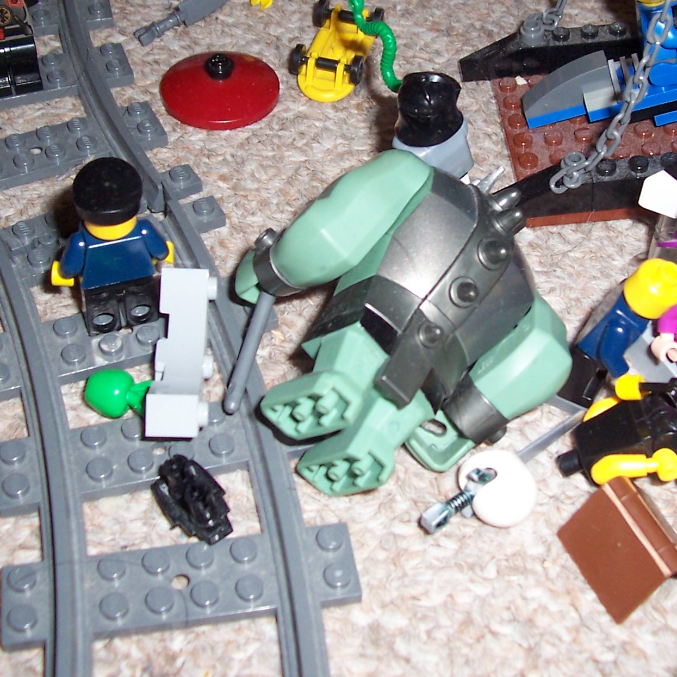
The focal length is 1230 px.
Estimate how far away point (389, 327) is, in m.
0.23
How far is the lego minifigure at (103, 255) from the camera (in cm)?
25.9
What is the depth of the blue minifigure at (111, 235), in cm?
25.9
